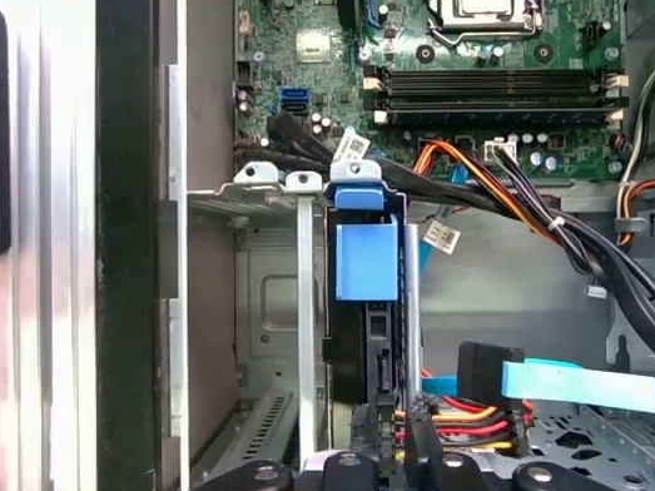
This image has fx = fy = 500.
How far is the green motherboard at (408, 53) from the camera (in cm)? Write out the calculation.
True span ≈ 24.1 cm
Endpoints: (238, 53), (620, 53)
Span in pixels = 620 − 238 = 382 px
Distance = focal length × true span ÷ span in pixels = 500 × 24.1 ÷ 382 = 31.5 cm
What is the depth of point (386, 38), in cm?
31.1
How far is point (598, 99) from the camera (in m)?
0.301
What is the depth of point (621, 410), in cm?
31.4
